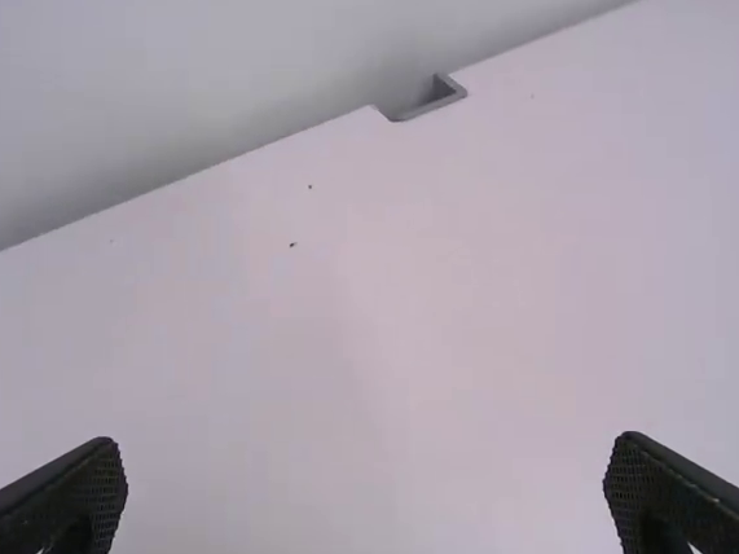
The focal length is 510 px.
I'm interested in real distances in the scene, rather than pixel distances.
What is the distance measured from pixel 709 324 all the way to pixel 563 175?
119 mm

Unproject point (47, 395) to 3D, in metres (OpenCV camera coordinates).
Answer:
(-0.152, 0.056, 0.233)

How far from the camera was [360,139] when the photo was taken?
34.4cm

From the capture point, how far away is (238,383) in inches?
9.26

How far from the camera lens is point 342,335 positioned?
9.85 inches

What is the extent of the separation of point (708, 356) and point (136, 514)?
264 millimetres

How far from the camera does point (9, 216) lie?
0.994 ft

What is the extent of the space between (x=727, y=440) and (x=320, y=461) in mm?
174

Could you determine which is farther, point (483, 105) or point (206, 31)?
point (483, 105)

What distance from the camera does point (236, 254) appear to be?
0.931ft

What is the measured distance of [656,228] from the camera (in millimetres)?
288

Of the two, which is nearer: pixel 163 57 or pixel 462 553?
pixel 462 553

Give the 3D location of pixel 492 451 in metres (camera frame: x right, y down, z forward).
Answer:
(0.052, 0.074, 0.214)

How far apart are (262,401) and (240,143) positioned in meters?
0.202

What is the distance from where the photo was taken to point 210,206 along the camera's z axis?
30.8cm

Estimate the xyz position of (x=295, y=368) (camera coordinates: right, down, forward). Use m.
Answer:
(-0.035, 0.043, 0.239)

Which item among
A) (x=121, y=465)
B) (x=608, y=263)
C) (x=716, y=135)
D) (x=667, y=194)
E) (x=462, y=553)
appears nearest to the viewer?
(x=121, y=465)

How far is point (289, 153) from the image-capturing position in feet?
1.106

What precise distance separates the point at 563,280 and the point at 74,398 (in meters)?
0.249

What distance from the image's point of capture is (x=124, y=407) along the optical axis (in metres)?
0.229

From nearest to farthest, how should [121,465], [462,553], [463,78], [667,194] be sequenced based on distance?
[121,465] < [462,553] < [667,194] < [463,78]

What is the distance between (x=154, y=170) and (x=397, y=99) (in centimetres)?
19.4

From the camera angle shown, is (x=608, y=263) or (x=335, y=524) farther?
(x=608, y=263)
